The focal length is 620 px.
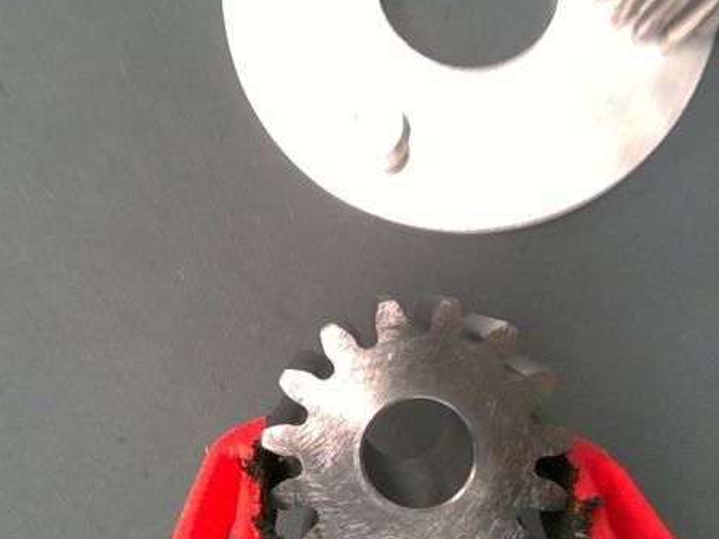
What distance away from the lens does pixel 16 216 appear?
0.174 m

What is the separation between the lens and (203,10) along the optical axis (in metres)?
0.177

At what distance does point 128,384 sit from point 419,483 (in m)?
0.113

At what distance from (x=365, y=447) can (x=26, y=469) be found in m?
0.131

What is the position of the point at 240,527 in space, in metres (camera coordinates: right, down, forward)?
(-0.015, 0.032, 0.075)

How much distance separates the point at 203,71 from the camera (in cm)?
17.6

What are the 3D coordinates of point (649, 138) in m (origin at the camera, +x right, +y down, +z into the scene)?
(0.078, -0.035, 0.168)

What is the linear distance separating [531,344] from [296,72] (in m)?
0.098

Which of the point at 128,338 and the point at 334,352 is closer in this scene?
the point at 334,352

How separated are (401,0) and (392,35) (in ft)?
0.045

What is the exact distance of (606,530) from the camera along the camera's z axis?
0.074 metres

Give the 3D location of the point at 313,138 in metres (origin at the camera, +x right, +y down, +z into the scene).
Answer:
(-0.012, -0.035, 0.170)

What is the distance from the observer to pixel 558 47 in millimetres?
171

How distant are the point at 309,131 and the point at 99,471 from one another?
11.0cm

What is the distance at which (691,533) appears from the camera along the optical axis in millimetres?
166

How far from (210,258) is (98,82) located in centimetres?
6.0

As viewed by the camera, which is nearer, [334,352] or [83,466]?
[334,352]

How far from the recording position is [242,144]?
175 mm

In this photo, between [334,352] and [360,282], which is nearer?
[334,352]

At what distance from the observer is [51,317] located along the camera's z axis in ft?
0.565

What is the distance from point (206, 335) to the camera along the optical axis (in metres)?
0.172
